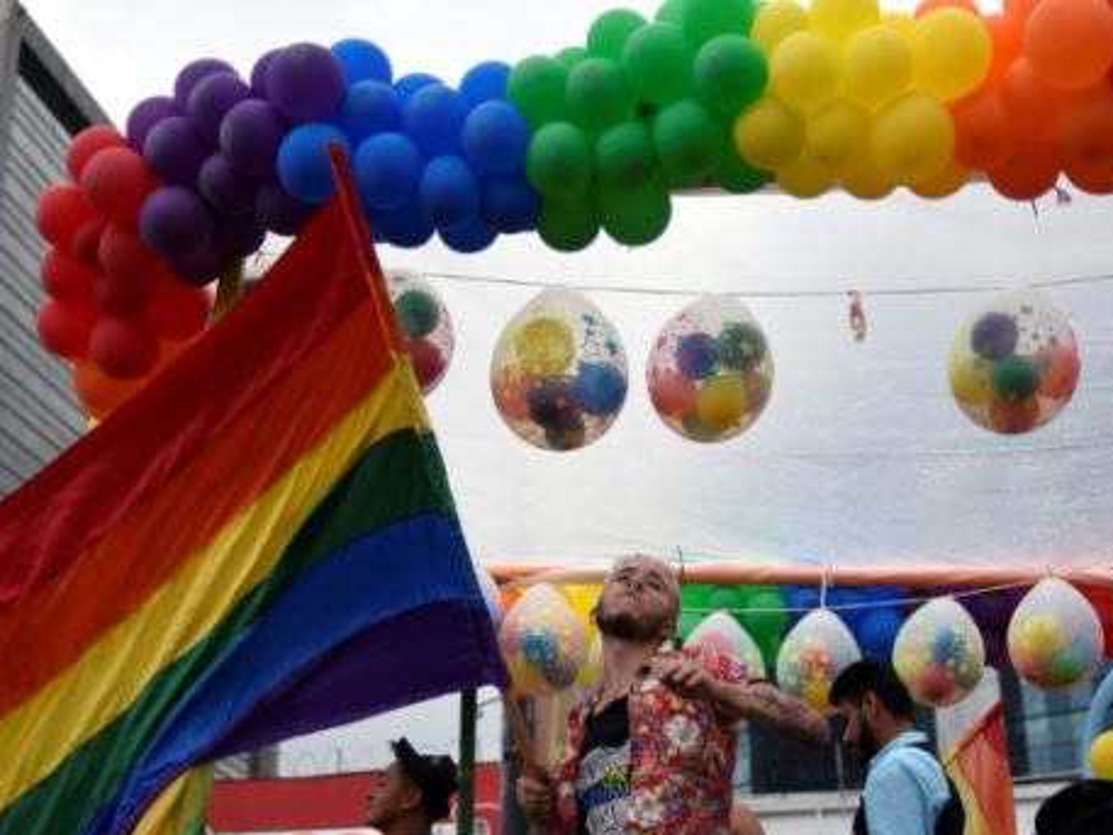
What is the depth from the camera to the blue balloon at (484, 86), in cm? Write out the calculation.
Edge pixels: (458, 83), (507, 83)
Actual span across the view: about 15.8 cm
Span in pixels = 507 - 458 = 49 px
Focal length: about 1590 px
Distance from the camera = focal length * actual span / span in pixels = 1590 * 15.8 / 49 = 512.7 cm
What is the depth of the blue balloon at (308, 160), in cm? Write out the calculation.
Edge pixels: (312, 123), (312, 206)
Actual span across the view: about 26.1 cm
Span in pixels = 206 - 123 = 83 px
Distance from the camera = focal length * actual span / span in pixels = 1590 * 26.1 / 83 = 500.0 cm
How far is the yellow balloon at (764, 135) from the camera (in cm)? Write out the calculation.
Edge pixels: (745, 161), (796, 110)
Actual span across the view: about 22.0 cm
Span in pixels = sqrt((796 - 745)^2 + (161 - 110)^2) = 72 px
Distance from the camera = focal length * actual span / span in pixels = 1590 * 22.0 / 72 = 485.8 cm
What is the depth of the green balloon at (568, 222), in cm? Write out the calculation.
Edge pixels: (537, 222), (601, 222)
Actual span across the view: about 20.9 cm
Span in pixels = 601 - 537 = 64 px
Distance from the camera = focal length * actual span / span in pixels = 1590 * 20.9 / 64 = 519.2 cm
